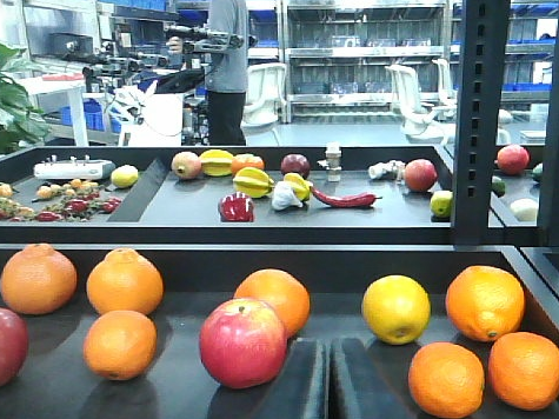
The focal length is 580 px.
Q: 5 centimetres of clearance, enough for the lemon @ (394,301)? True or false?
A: False.
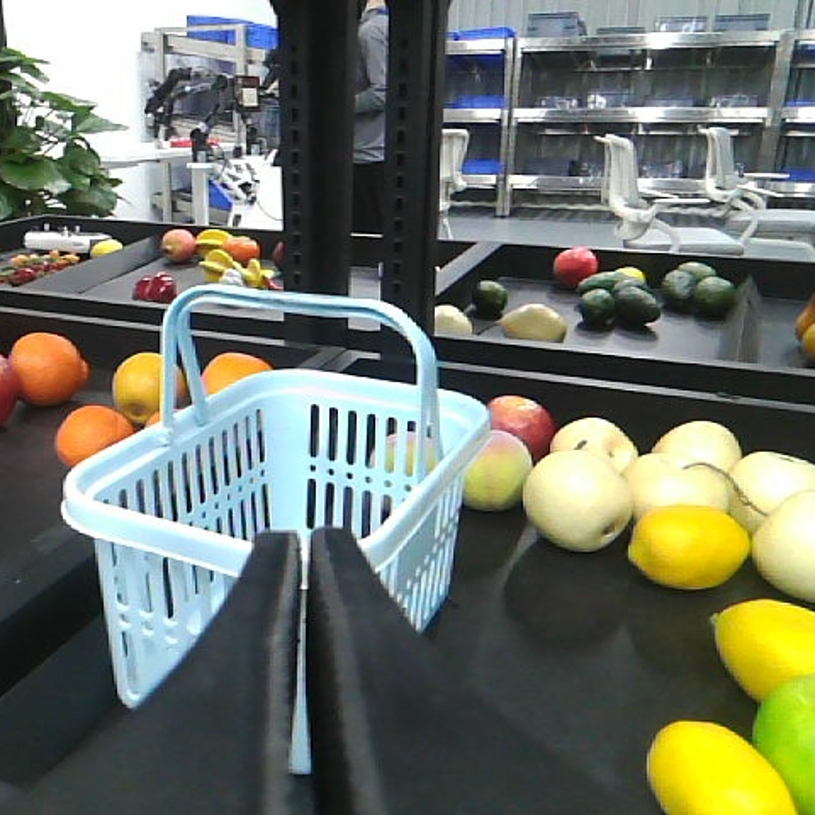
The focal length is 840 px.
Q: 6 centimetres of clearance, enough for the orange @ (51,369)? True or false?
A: False.
